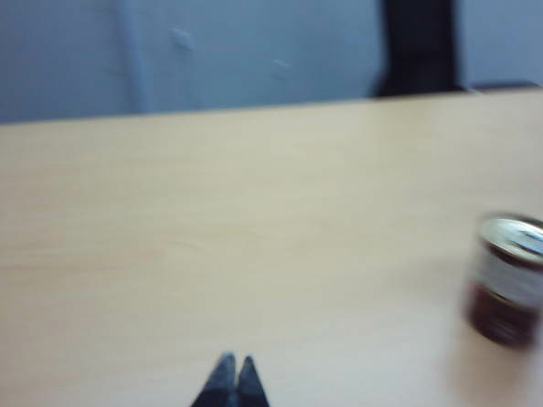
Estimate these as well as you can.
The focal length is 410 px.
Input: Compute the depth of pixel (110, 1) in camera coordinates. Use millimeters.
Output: About 1693 millimeters
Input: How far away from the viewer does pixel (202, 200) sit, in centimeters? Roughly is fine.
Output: About 46 centimeters
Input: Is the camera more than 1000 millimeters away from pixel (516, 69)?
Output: Yes
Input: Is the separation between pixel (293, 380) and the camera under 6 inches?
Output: No
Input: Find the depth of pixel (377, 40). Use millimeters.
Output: About 2034 millimeters
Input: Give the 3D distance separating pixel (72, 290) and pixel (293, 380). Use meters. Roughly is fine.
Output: About 0.19 meters
